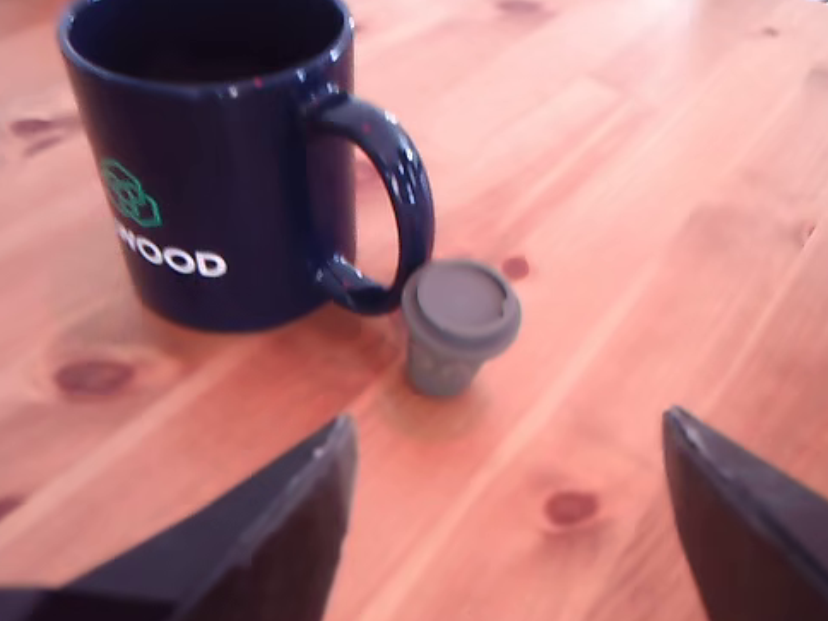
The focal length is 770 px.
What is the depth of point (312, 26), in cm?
25.6
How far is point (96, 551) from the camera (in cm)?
20.5
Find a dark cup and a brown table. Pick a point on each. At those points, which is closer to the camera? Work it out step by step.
Dark cup: pixel (216, 156), depth ≈ 21.2 cm
Brown table: pixel (745, 242), depth ≈ 32.4 cm
Comparison: 21.2 < 32.4
Closer: dark cup
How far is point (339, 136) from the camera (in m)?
0.217
